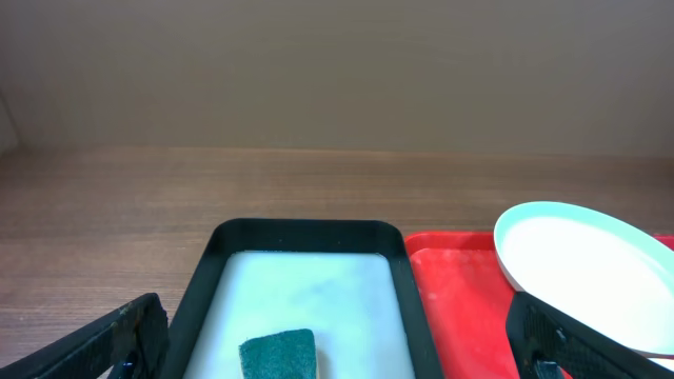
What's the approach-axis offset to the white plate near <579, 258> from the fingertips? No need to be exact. 23 cm.
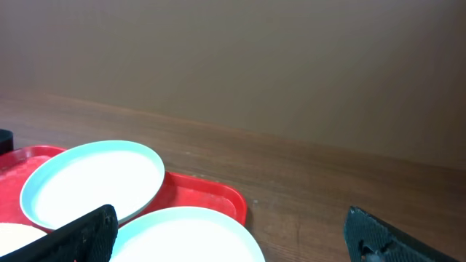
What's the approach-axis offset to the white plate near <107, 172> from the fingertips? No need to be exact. 25 cm.
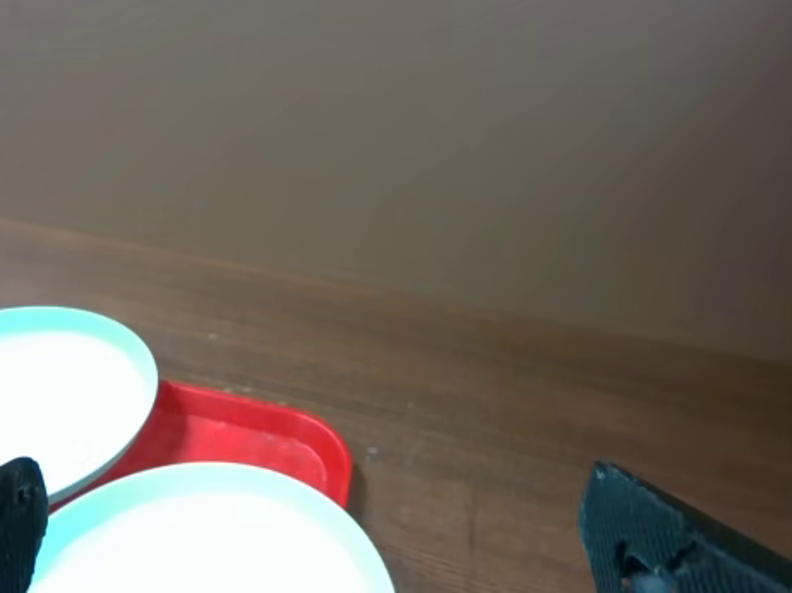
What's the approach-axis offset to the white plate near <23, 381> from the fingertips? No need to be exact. 25 cm.
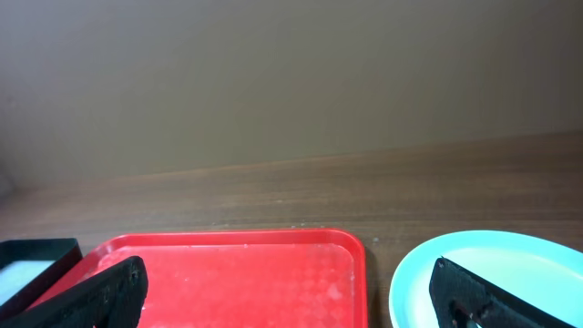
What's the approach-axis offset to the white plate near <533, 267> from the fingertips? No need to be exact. 14 cm.
